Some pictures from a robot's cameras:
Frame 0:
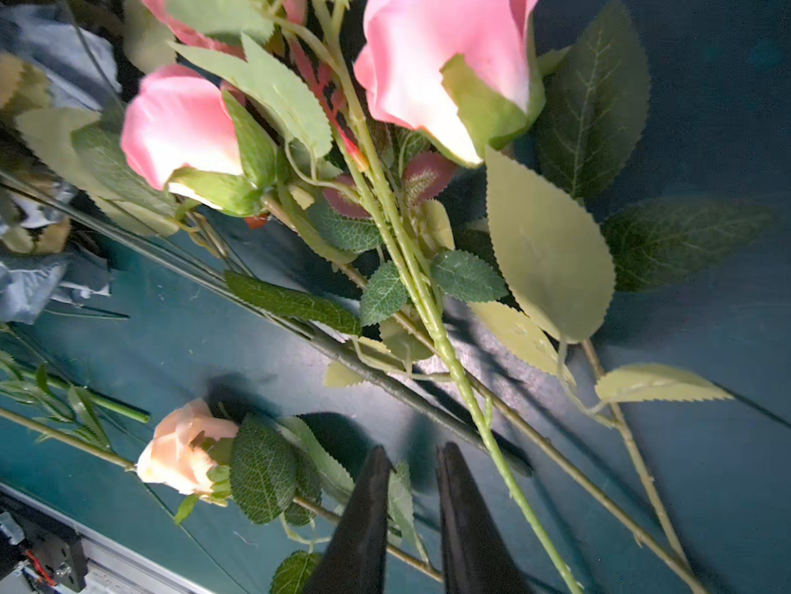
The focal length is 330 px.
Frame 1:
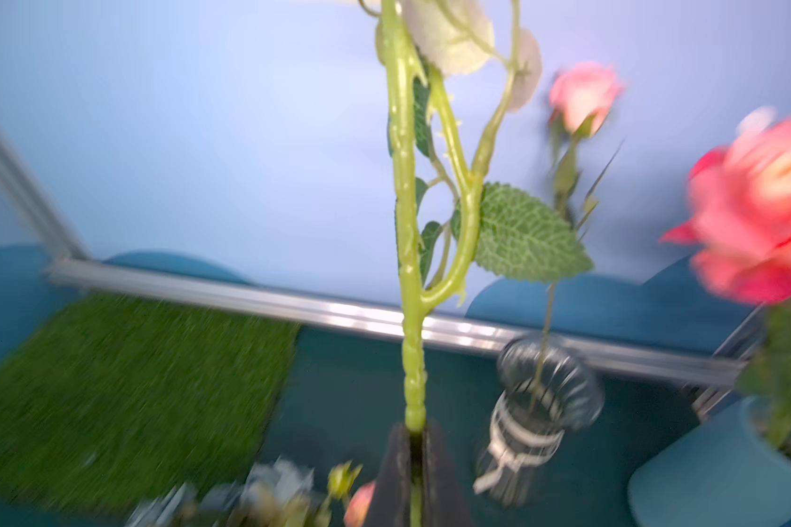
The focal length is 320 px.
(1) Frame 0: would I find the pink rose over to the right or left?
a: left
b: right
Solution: a: left
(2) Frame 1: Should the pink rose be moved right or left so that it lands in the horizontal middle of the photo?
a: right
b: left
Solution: b: left
